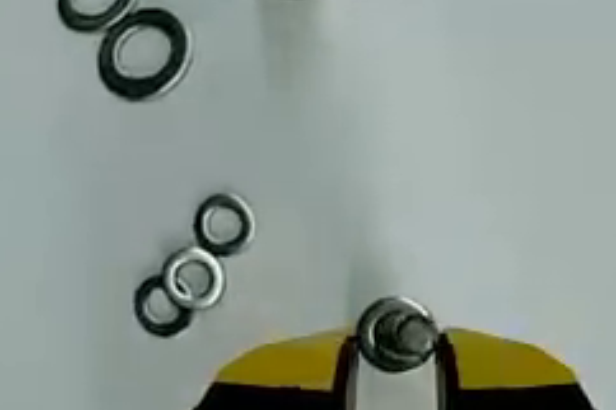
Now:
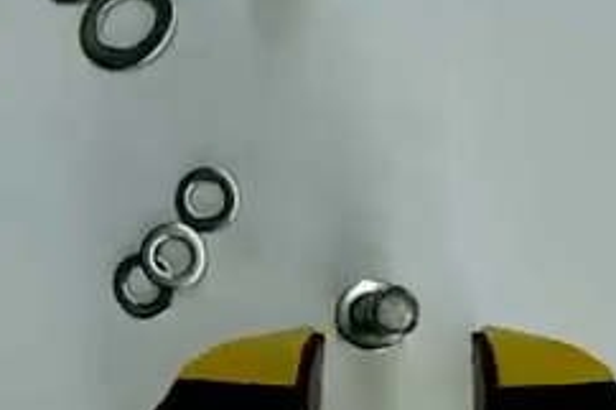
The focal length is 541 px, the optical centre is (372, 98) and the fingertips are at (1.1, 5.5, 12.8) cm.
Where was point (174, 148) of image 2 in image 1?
[190, 176]
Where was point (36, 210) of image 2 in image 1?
[57, 233]
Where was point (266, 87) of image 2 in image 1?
[278, 117]
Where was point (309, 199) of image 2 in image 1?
[322, 225]
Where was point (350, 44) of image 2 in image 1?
[359, 74]
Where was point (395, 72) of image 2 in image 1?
[403, 101]
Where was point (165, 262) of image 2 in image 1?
[184, 284]
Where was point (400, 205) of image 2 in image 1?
[405, 228]
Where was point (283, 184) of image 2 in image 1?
[297, 211]
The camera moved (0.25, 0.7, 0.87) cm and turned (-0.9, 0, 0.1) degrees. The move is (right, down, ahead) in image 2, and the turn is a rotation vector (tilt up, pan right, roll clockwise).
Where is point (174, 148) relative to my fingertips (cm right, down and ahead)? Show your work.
In image 1: (190, 176)
Lens distortion: small
Without the rotation = (190, 176) rotated by (0.9, 0, -0.1) degrees = (191, 168)
Parallax in y = 168 - 148 = 20 px
Pixels from centre = 168 - 98 = 70 px
Depth = (focal length * move down - pixels from centre * move ahead) / parallax = (541 * 0.7 - 70 * 0.87) / 20 = (378.7 - 60.9) / 20 = 317.8 / 20 = 15.9 cm
Right of the camera ~ -6.1 cm
Down from the camera ~ 1.6 cm
From the fingertips = (right, down, depth) - fingertips = (-6.1, 1.6, 15.9) - (1.1, 5.5, 12.8) = (-7.2, -3.9, 3.1) cm
Would closing now pinch that exact spot? no
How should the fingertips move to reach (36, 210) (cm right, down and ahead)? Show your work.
In image 1: (57, 233)
Lens distortion: too large to triangulate
Depth by eye ~ 14.5 cm
Right of the camera ~ -10.7 cm
Down from the camera ~ 3.6 cm
From the fingertips = (right, down, depth) - fingertips = (-10.7, 3.6, 14.5) - (1.1, 5.5, 12.8) = (-11.8, -1.9, 1.7) cm
Would closing now pinch that exact spot? no
